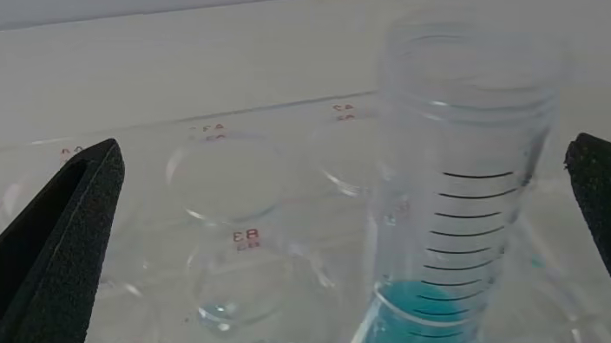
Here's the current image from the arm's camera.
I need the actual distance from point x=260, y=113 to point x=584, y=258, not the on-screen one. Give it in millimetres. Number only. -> 152
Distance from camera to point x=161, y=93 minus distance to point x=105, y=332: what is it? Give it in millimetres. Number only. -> 89
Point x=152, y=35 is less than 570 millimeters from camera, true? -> Yes
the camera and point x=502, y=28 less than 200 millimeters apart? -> No
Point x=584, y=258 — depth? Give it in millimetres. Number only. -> 221
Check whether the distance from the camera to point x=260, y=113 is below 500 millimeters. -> Yes
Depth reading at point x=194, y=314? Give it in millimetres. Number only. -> 189
